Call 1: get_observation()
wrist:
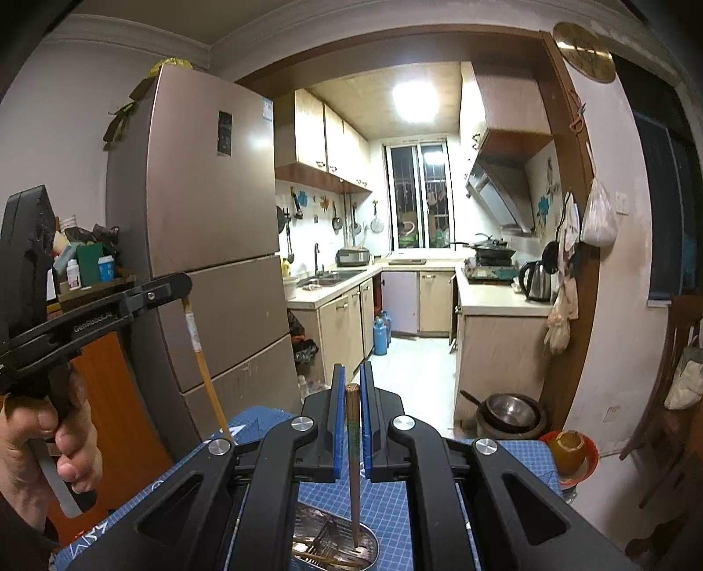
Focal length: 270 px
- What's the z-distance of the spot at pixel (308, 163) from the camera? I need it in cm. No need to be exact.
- 166 centimeters.
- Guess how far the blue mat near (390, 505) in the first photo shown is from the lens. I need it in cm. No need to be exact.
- 36 centimeters.
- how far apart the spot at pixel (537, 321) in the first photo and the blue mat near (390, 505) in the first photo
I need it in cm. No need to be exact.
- 115 centimeters.
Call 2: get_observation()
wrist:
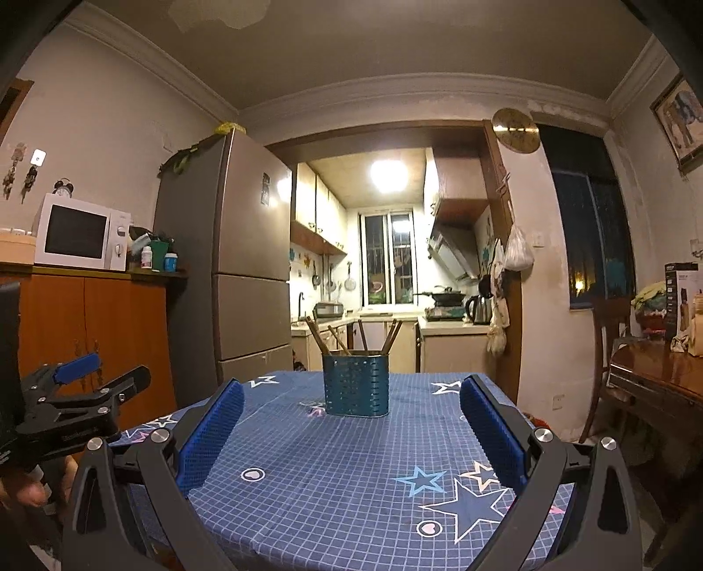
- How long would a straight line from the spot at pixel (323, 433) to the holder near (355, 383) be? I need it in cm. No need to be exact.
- 13 centimeters.
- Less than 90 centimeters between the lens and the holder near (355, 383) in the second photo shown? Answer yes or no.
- Yes.
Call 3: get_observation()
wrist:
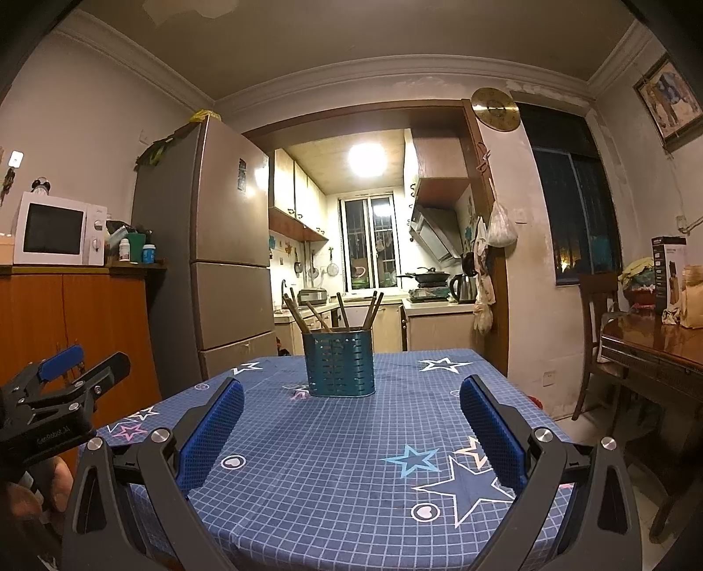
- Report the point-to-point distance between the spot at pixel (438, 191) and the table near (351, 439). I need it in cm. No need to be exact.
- 198 centimeters.
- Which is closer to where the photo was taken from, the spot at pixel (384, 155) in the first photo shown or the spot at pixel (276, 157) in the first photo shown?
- The spot at pixel (276, 157) in the first photo shown.
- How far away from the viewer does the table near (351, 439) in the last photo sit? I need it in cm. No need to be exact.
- 36 centimeters.
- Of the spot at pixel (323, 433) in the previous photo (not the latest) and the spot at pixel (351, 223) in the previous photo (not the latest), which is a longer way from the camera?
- The spot at pixel (351, 223) in the previous photo (not the latest).
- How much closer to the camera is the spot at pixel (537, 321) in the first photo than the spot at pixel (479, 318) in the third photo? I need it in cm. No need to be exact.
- 35 centimeters.
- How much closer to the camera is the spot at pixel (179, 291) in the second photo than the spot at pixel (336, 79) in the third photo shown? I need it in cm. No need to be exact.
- 36 centimeters.
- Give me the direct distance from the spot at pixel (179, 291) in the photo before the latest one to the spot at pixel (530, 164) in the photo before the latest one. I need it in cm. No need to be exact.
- 210 centimeters.
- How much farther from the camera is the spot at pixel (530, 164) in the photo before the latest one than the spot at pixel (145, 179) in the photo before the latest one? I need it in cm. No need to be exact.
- 19 centimeters.
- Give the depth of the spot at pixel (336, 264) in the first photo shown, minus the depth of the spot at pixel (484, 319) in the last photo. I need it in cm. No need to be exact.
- 160 centimeters.
